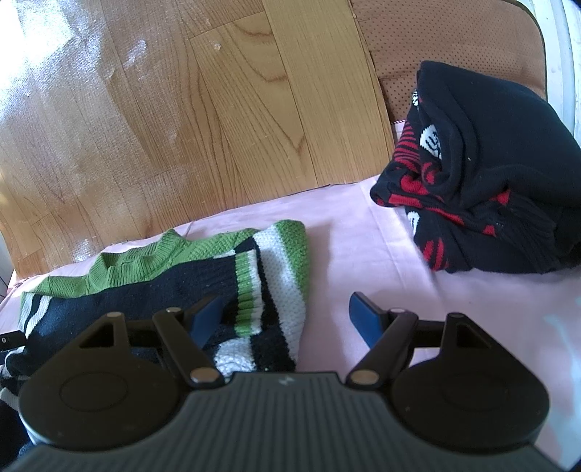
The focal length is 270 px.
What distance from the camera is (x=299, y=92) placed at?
0.852 ft

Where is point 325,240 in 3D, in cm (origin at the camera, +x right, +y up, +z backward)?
(3.6, -0.4, -22.3)

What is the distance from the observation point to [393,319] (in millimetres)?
96

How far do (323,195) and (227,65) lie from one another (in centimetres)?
18.1

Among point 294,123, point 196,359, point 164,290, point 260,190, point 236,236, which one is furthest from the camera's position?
point 260,190

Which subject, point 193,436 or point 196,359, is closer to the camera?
point 193,436

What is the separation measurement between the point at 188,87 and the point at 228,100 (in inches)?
1.98

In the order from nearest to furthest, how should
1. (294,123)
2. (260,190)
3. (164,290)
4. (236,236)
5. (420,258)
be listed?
(420,258)
(164,290)
(236,236)
(294,123)
(260,190)

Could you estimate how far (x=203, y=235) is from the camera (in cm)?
30.4

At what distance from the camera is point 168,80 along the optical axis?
250mm

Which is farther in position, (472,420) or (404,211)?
(404,211)

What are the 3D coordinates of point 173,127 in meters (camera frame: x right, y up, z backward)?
(-0.129, 0.129, -0.284)

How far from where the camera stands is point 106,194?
331mm

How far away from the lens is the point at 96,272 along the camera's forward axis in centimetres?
27.7

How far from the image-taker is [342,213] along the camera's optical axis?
9.84 inches

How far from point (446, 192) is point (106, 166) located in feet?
1.279

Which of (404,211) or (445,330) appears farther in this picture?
(404,211)

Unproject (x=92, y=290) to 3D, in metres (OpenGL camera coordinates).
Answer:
(-0.225, -0.065, -0.257)

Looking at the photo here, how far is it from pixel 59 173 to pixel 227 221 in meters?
0.297

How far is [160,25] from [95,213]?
290 millimetres

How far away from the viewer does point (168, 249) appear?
0.867 ft

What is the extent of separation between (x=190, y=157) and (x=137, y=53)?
0.500 ft

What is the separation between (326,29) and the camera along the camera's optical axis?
21.8 cm
